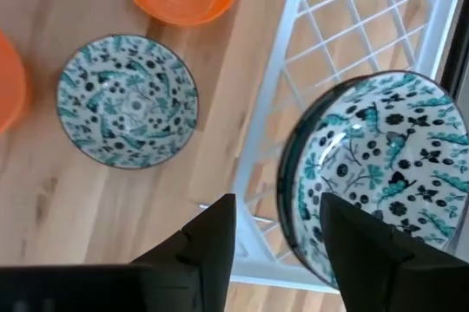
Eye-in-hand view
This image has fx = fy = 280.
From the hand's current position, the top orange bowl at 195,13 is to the left.
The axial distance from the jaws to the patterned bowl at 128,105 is 20.0 centimeters.
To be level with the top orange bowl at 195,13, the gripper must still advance 21.6 centimeters.
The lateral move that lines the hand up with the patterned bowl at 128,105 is 14.3 centimeters left.
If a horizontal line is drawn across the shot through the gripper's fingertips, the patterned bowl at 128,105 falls above it.
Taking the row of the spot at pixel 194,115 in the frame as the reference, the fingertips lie below it.
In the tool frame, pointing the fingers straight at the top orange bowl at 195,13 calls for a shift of 6.9 centimeters left and 9.2 centimeters up.
